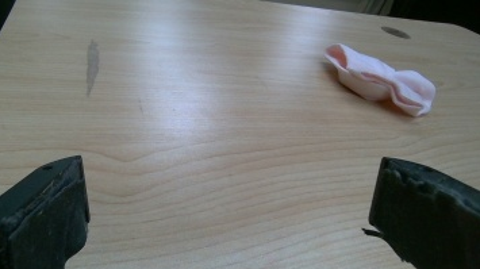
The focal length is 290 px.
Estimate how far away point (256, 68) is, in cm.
28.3
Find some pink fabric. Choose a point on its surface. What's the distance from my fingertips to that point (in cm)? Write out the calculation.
Where the fingertips would meet: at (223, 181), depth: about 11.4 cm
Pink fabric: at (372, 79), depth: about 26.2 cm
Ahead = object depth - fingertip depth = 26.2 - 11.4 = 14.8 cm
Right of the fingertips: about 14.6 cm
Down from the fingertips: about -8.2 cm
Total distance = sqrt(ahead^2 + right^2 + down^2) = sqrt(14.8^2 + 14.6^2 + (-8.2)^2) = 22.3 cm
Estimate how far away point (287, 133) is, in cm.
21.4
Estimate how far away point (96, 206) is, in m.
0.140
